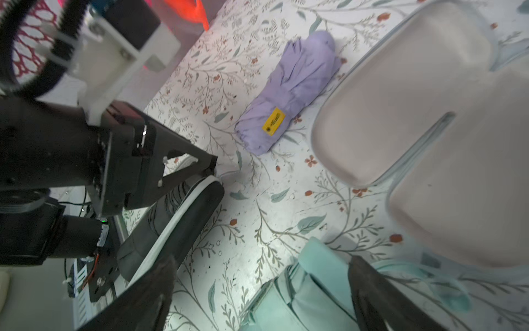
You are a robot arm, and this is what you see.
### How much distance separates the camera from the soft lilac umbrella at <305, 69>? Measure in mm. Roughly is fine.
around 219 mm

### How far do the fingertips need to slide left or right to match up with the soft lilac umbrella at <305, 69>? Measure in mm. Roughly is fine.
right: 50 mm

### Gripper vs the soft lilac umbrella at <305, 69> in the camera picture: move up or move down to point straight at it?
up

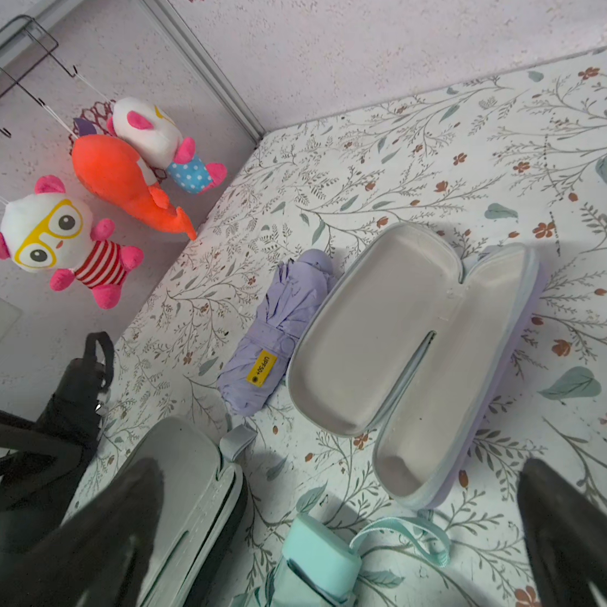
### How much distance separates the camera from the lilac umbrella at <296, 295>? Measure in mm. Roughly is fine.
around 370 mm

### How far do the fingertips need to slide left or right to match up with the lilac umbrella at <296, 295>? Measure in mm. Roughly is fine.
left: 47 mm

